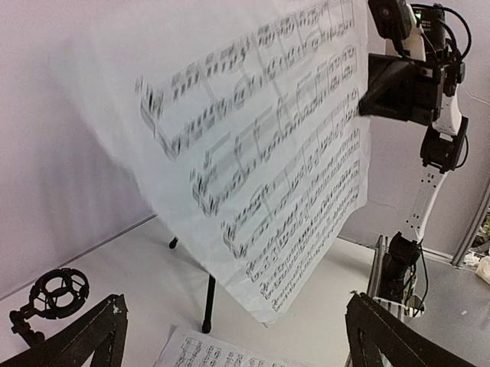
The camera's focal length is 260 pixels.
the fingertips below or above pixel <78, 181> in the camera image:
Below.
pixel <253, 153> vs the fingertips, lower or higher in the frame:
Higher.
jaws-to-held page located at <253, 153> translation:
Right by 8 mm, then up by 42 mm, then forward by 66 mm.
